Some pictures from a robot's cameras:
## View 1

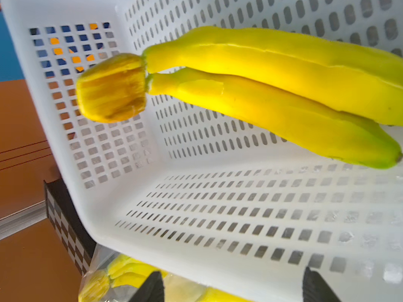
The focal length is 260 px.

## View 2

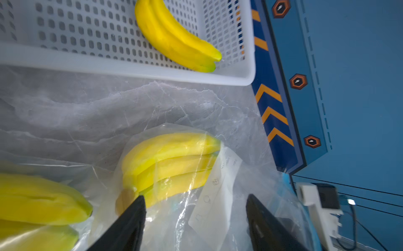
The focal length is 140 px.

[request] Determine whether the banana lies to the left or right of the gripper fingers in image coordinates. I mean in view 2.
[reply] Left.
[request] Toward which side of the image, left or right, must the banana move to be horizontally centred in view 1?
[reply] Left.
